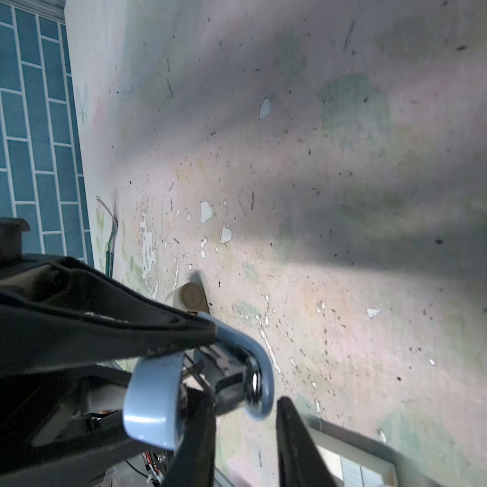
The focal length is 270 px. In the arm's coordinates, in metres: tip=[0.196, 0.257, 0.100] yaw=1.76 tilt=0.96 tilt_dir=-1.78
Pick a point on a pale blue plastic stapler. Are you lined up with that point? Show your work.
Pale blue plastic stapler: pixel (153, 400)
Spot straight below the gripper: (238, 411)
Offset right in the image ≈ -0.005 m
Offset up in the image ≈ 0.012 m
Image right, in the arm's axes = (cos(yaw), sin(yaw)) = (cos(1.76), sin(1.76)) = (-0.188, 0.982)
Image up, in the arm's axes = (-sin(yaw), cos(yaw)) = (-0.982, -0.188)
Move = offset right × image right + offset up × image up = -0.005 × (-0.188, 0.982) + 0.012 × (-0.982, -0.188) = (-0.011, -0.007) m
Goal = tip + move = (0.196, 0.257) + (-0.011, -0.007) = (0.185, 0.250) m
Distance to move = √((-0.011)² + (-0.007)²) = 0.013 m
Lined up (within 0.02 m)? 0.013 < 0.02, so yes
